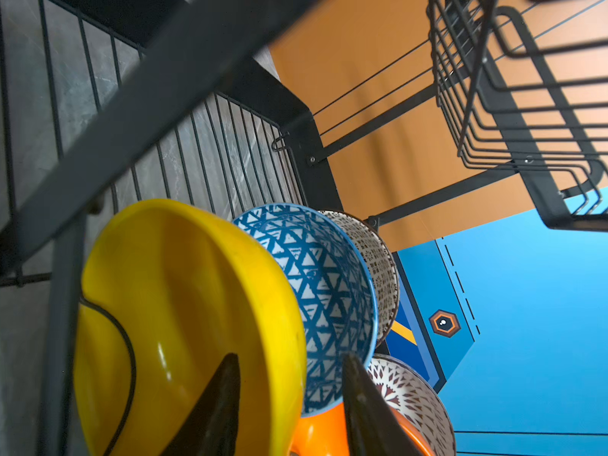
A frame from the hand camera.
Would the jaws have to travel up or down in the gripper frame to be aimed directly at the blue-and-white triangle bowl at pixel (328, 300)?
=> Down
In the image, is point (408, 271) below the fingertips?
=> No
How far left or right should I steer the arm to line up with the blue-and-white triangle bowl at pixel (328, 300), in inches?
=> Right 0.7 inches
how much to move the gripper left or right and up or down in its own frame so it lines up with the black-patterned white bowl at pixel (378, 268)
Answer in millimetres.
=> Right 59 millimetres, then down 25 millimetres
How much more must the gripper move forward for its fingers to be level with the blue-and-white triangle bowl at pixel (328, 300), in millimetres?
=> 56 millimetres
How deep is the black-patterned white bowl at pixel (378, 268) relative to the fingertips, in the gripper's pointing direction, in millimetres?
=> 93 millimetres
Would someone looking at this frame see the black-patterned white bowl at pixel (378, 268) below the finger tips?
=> No
